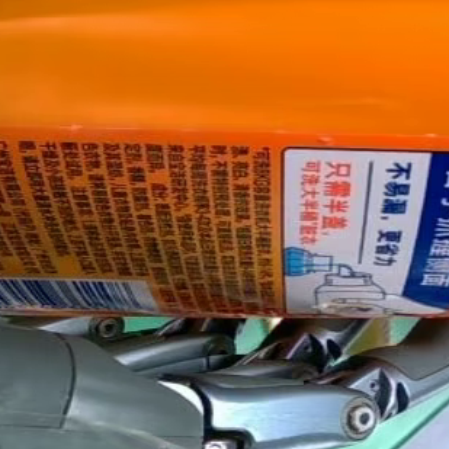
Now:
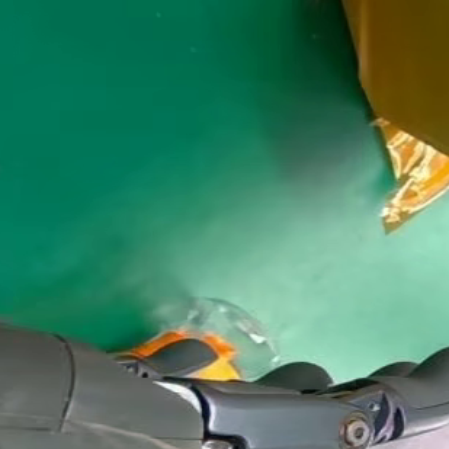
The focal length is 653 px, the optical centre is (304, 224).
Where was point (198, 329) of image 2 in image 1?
out of view
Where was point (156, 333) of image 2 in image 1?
out of view
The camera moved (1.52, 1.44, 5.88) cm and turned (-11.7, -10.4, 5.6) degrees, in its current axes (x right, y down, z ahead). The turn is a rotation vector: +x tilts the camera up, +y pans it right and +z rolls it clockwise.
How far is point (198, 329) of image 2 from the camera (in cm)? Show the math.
In image 1: out of view, so can't triangulate
Estimated depth ≈ 33.2 cm
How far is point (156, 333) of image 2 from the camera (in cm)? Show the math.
In image 1: out of view, so can't triangulate
Estimated depth ≈ 33.1 cm
